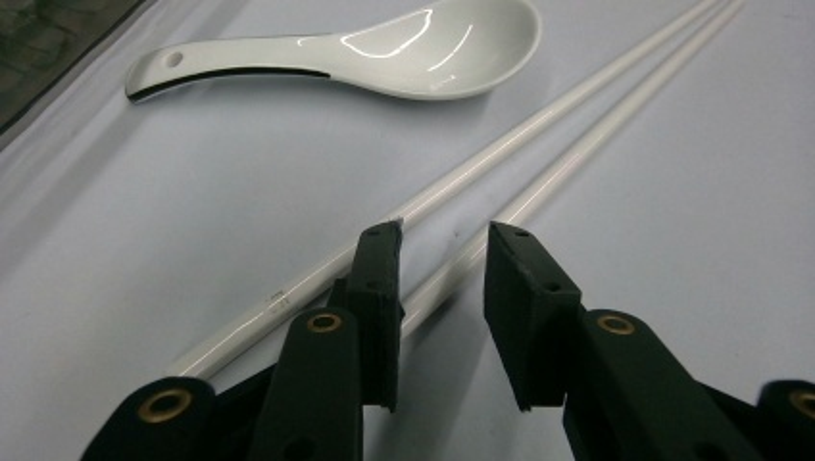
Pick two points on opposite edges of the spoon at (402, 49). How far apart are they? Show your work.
Actual size ≈ 12.2 cm
Edge pixels: (156, 51), (535, 49)
Size in pixels = √((535 − 156)² + (51 − 49)²) = 379 px
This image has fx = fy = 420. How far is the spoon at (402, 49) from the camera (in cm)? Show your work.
Depth = focal length × actual size / size in pixels = 420 × 12.2 / 379 = 13.5 cm
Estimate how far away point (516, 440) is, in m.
0.105
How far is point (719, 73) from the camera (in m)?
0.158
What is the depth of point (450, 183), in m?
0.132
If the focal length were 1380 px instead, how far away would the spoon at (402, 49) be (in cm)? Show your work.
Depth = focal length × actual size / size in pixels = 1380 × 12.2 / 379 = 44.4 cm
